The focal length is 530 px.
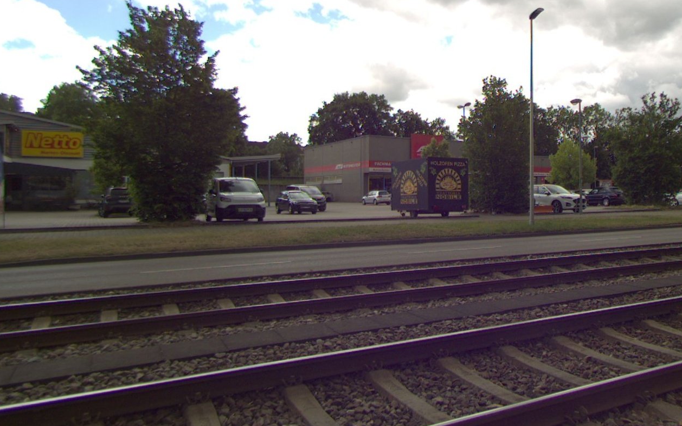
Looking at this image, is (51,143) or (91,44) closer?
(91,44)

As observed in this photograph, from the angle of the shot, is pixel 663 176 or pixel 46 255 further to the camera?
pixel 663 176

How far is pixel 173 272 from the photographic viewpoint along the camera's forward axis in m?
10.2

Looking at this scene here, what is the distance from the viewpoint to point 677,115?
106ft

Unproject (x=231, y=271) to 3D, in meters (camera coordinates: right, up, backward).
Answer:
(-1.96, -1.01, -10.25)

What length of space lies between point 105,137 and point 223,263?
36.5ft

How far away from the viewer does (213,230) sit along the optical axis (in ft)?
54.3

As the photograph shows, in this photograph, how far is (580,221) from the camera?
67.6 ft

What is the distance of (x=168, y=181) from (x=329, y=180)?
188ft

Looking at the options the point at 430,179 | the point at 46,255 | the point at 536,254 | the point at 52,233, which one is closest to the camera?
the point at 536,254

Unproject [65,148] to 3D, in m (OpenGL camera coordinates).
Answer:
(-20.88, 4.85, -44.02)

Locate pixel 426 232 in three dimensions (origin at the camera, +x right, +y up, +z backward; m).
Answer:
(2.89, -0.62, -17.62)

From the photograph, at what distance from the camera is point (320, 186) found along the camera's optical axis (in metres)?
80.4

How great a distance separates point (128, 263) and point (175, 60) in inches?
453

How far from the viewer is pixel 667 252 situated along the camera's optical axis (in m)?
10.8

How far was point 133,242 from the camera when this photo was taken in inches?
588

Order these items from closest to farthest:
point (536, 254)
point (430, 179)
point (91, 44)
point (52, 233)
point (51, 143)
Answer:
point (536, 254)
point (52, 233)
point (91, 44)
point (430, 179)
point (51, 143)

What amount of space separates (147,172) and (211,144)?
3501mm

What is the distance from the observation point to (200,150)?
19975 mm

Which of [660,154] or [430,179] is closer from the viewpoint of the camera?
[430,179]

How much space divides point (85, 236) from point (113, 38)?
9995mm

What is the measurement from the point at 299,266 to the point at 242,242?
17.5ft

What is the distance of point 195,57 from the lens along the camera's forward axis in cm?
2067
